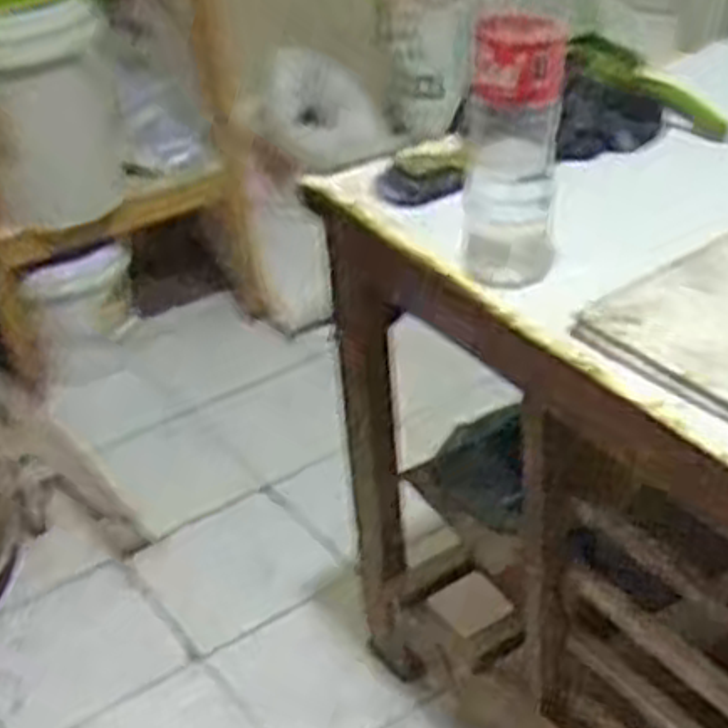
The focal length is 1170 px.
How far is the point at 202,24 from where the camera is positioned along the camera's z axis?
9.207 feet

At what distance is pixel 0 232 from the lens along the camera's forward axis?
104.57 inches

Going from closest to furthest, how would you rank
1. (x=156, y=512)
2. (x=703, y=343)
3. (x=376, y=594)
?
(x=703, y=343)
(x=376, y=594)
(x=156, y=512)

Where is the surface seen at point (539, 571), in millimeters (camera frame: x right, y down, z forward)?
(225, 266, 1482)

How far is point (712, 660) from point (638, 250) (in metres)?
0.68

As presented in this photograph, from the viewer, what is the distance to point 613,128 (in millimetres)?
1527

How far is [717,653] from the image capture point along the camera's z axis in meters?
1.23

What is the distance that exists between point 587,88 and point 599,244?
0.813ft

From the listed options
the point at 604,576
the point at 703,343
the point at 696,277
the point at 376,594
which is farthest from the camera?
the point at 376,594

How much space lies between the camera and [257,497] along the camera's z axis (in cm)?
238.6

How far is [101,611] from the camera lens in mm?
2148

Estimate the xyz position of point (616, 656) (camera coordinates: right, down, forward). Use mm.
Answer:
(314, 364, 1415)

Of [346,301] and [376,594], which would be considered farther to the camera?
[376,594]

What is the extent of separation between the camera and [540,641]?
4.944ft

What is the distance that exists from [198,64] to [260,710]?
1.56 meters

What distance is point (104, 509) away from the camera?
2.44 meters

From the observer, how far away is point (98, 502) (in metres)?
2.45

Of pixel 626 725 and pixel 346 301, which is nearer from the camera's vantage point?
pixel 626 725

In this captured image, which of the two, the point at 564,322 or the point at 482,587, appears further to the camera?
the point at 482,587

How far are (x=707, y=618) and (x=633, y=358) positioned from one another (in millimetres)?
321

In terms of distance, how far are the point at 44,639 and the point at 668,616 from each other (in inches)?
49.33

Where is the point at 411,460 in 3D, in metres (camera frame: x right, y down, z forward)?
(0.070, 0.141, 1.721)

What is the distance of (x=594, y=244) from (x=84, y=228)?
5.095 ft
